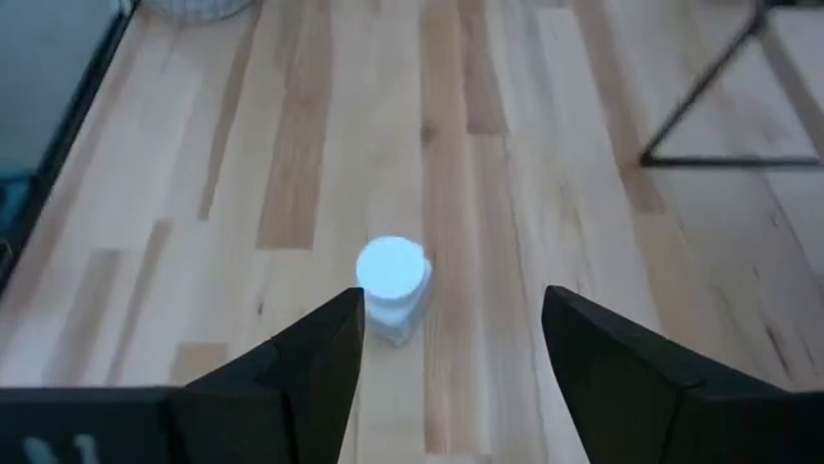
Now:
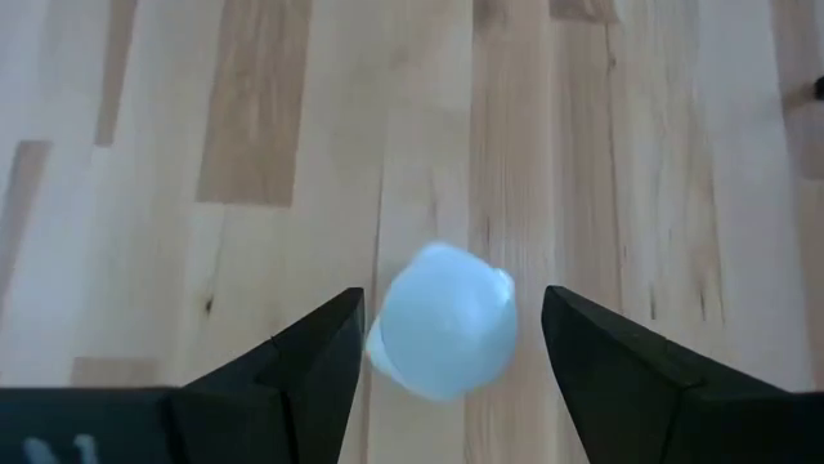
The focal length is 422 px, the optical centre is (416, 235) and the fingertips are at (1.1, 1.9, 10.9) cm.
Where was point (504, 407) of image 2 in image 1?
[450, 360]
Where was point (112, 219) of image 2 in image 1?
[205, 262]
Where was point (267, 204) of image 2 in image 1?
[297, 248]
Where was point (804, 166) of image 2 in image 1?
[639, 207]
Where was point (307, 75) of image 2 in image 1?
[322, 174]
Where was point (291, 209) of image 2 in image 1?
[312, 251]
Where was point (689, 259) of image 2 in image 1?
[568, 265]
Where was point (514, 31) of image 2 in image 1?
[445, 141]
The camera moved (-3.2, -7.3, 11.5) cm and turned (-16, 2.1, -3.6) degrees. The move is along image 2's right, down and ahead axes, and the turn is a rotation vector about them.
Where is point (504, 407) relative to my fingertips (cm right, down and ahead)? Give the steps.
Same point in image 1: (450, 360)
Lens distortion: small
With the camera's turn undone = (450, 360) rotated by (16, -2.1, 3.6) degrees = (429, 240)
Parallax in y = 240 − 407 = -167 px
Pixels from centre = 240 − 235 = 5 px
Depth = (focal length × move down − pixels from centre × move ahead) / parallax = (422 × (-7.3) − 5 × 11.5) / (-167) = (-3080.6 − 57.5) / (-167) = -3138.1 / (-167) = 18.8 cm
Right of the camera = (x − centre x) × depth / focal length = (504 − 416) × 18.8 / 422 = 3.9 cm
Down from the camera = (y − centre y) × depth / focal length = (407 − 235) × 18.8 / 422 = 7.7 cm
Offset = (right, down, depth) − fingertips = (3.9, 7.7, 18.8) − (1.1, 1.9, 10.9) = (2.8, 5.8, 7.9) cm
Between the fingers? no
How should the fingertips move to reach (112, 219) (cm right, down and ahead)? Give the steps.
Same point in image 1: (205, 262)
Lens distortion: small
With the camera's turn undone = (205, 262) rotated by (16, -2.1, 3.6) degrees = (182, 127)
Parallax in y = 127 − 219 = -92 px
Pixels from centre = 127 − 235 = -108 px
Depth = (focal length × move down − pixels from centre × move ahead) / parallax = (422 × (-7.3) − (-108) × 11.5) / (-92) = (-3080.6 − (-1242)) / (-92) = -1838.6 / (-92) = 20.0 cm
Right of the camera ≈ -14.6 cm
Down from the camera ≈ -0.8 cm
Offset = (right, down, depth) − fingertips = (-14.6, -0.8, 20.0) − (1.1, 1.9, 10.9) = (-15.7, -2.7, 9.1) cm
Between the fingers? no
